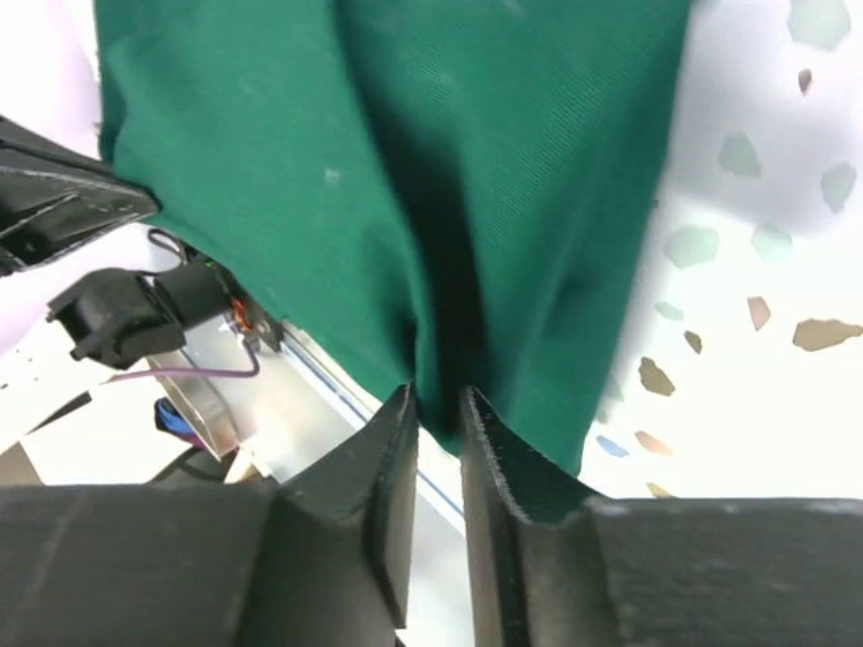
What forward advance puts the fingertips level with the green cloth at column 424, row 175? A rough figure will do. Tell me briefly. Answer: Approximately 5 cm.
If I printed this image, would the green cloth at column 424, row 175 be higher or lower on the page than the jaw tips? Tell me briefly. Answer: The green cloth at column 424, row 175 is higher in the image.
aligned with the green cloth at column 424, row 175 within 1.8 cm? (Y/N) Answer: N.
